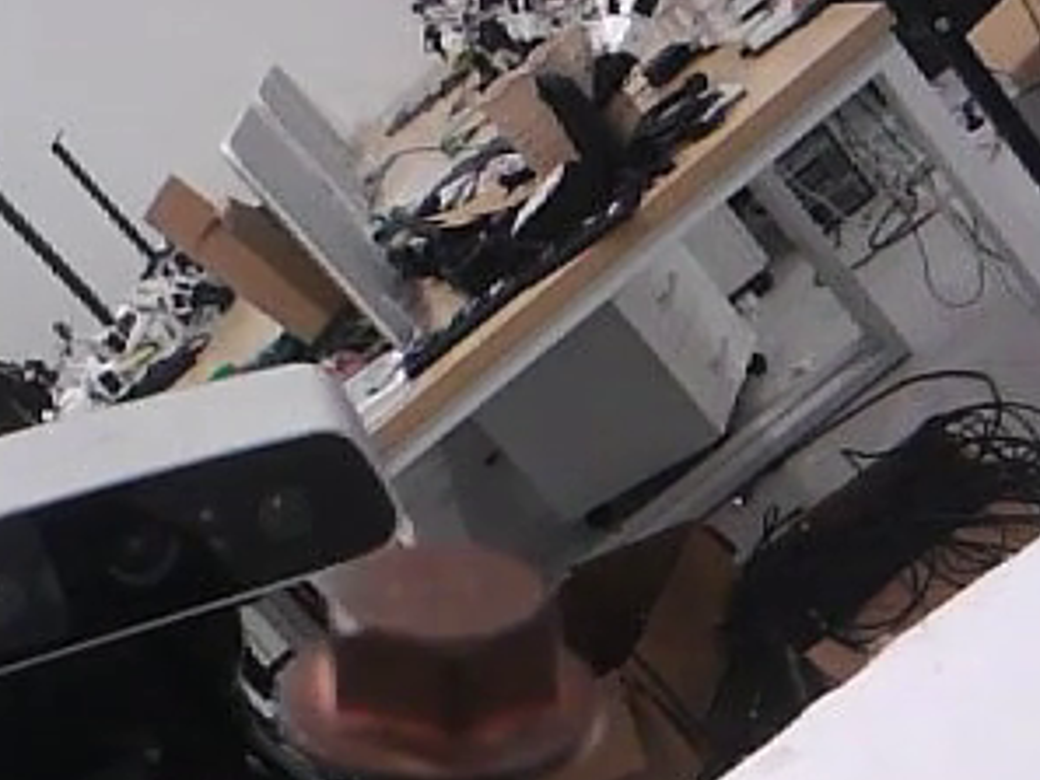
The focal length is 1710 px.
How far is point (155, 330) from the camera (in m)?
3.319
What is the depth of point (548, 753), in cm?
9.8
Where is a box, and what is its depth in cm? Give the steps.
Pixel: (232, 239)
Edges: (164, 184), (335, 319)
Size in pixels = √((335 − 164)² + (319 − 184)²) = 218 px
True size ≈ 28.4 cm
Distance = focal length × true size ÷ size in pixels = 1710 × 28.4 ÷ 218 = 222.8 cm
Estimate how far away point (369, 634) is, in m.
0.098
